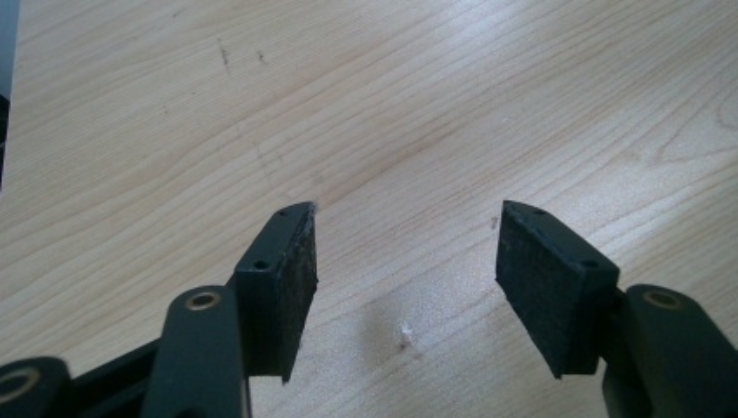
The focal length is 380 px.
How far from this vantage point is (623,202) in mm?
137

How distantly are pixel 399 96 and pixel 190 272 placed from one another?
12.6cm

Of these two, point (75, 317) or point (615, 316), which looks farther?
point (75, 317)

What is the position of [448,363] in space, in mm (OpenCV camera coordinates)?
(26, 52, 126)

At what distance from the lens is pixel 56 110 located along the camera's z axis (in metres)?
0.246

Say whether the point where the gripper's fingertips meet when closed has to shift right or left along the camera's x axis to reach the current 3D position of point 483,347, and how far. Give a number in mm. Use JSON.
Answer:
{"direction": "right", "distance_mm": 28}

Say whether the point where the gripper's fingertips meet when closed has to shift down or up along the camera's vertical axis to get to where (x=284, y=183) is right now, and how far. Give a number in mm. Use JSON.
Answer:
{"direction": "up", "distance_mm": 19}

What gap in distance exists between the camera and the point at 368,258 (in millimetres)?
150

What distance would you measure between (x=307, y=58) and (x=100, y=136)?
13.2cm

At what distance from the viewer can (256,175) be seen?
18.2cm

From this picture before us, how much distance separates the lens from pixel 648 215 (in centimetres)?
13.3

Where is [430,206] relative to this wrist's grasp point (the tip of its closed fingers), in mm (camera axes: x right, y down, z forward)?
(15, -8, 41)

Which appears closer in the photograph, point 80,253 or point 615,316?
point 615,316

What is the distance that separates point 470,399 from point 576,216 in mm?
75

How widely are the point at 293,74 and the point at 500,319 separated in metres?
0.165

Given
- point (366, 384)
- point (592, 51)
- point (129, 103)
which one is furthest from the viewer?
point (129, 103)

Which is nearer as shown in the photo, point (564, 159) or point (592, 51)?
point (564, 159)

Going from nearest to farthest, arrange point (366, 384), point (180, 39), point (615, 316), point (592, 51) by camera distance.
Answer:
point (615, 316) → point (366, 384) → point (592, 51) → point (180, 39)

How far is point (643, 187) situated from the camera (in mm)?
138

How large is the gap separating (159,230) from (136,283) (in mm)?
26

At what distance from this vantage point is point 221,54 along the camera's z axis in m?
0.234

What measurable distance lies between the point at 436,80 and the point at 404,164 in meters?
0.050

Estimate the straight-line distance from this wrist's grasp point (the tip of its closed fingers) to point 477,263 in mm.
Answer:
42

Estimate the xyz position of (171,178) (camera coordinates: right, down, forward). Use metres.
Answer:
(-0.102, -0.015, 0.194)

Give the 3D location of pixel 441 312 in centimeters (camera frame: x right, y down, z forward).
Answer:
(2.5, 3.7, 13.4)

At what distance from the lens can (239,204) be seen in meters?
0.176

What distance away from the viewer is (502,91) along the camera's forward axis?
173mm
